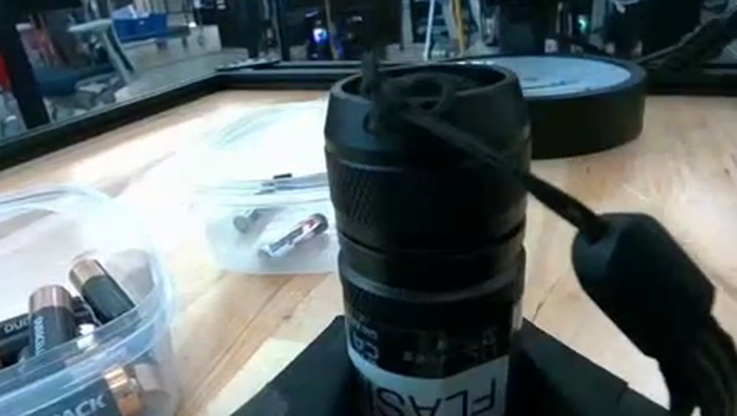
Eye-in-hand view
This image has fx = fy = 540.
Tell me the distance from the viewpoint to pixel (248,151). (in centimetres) 41.7
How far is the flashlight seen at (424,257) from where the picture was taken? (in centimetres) 6.9
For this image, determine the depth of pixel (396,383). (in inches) 3.0
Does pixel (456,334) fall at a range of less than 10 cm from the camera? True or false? true
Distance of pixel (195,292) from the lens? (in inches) 9.3
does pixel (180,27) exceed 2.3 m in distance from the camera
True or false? true
